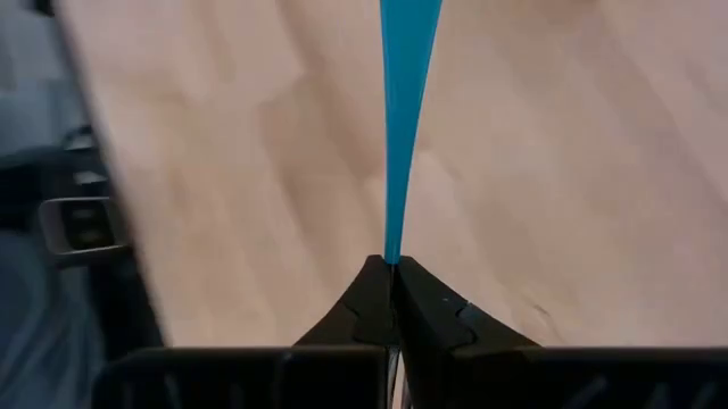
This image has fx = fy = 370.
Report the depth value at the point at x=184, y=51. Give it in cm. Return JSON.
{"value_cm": 26.2}
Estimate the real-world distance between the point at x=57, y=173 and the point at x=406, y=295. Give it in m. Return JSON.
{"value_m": 0.381}
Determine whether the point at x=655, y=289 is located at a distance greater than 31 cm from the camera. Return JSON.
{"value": false}
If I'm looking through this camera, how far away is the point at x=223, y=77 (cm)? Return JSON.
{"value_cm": 24.7}
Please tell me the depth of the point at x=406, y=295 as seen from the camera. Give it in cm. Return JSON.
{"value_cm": 8.3}
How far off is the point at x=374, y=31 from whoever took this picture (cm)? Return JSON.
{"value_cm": 20.0}
